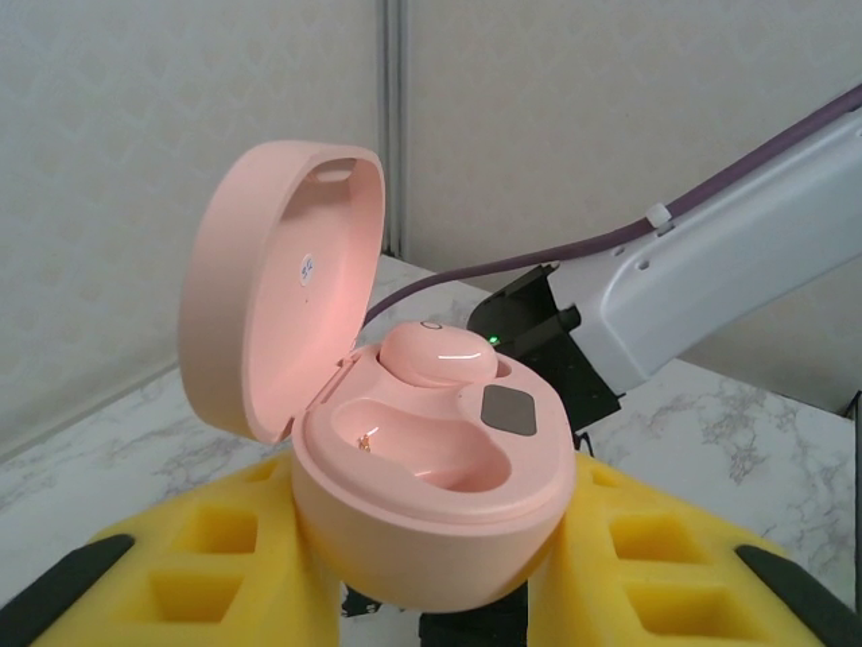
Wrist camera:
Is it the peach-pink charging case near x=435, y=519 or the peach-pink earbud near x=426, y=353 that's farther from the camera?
the peach-pink earbud
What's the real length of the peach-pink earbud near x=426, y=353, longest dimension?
around 21 mm
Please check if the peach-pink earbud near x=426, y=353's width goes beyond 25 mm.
no
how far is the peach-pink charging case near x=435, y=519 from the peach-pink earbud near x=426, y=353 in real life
around 34 mm
